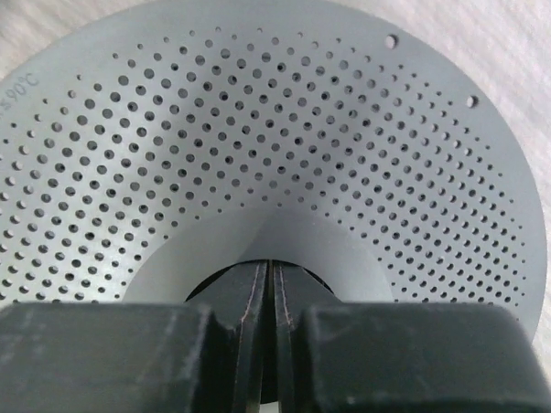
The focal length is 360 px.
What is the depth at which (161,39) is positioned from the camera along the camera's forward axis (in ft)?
0.292

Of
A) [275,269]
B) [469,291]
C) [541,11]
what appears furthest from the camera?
[541,11]

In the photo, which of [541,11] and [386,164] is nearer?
[386,164]

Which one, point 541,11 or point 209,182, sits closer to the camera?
point 209,182

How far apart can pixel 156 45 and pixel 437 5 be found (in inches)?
5.07

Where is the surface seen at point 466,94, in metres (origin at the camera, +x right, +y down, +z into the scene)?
(0.055, -0.032, 0.102)

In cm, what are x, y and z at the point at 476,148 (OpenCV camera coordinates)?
(6.0, -1.7, 10.6)

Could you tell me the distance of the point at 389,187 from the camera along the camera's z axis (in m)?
0.107

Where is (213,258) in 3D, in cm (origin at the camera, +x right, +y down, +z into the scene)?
(-1.9, 1.6, 10.9)

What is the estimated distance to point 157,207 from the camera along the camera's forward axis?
102 millimetres

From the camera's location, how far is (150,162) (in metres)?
0.098

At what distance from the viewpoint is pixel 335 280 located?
11.9 cm

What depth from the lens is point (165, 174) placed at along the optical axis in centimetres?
9.9

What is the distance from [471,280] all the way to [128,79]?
0.427 ft

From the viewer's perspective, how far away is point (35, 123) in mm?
89

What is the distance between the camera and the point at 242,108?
0.325ft

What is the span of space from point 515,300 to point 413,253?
4.9 centimetres

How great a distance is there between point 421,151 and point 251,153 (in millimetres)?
50

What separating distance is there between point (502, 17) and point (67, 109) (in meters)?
0.180

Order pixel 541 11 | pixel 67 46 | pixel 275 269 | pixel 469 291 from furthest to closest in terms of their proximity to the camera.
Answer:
1. pixel 541 11
2. pixel 469 291
3. pixel 275 269
4. pixel 67 46

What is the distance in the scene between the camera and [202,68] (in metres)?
0.093

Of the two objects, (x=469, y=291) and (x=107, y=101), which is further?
(x=469, y=291)
